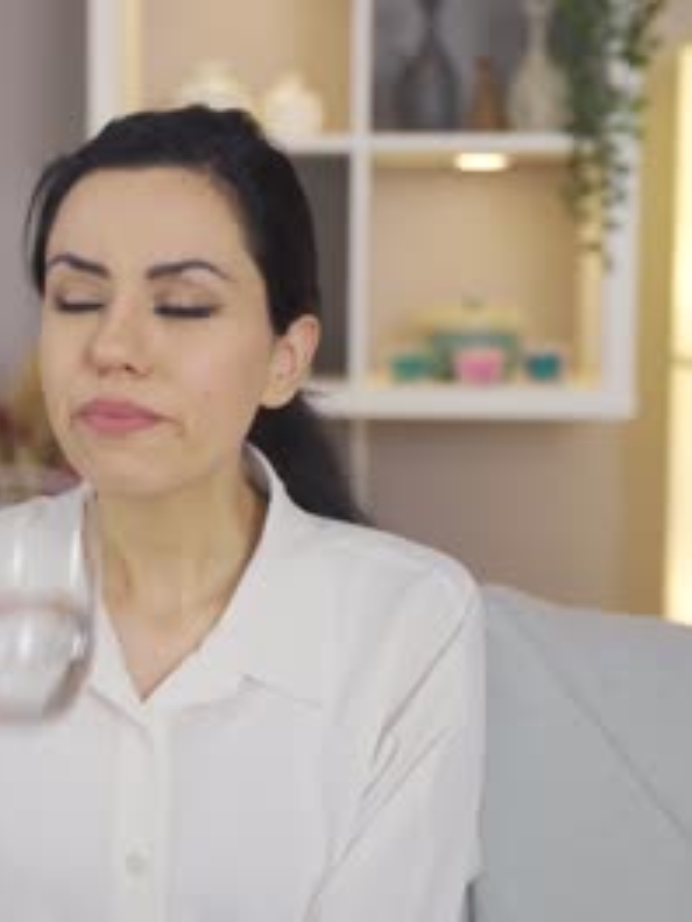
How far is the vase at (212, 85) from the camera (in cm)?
289.6
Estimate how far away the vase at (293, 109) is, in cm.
284.8
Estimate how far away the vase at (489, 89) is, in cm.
286.3
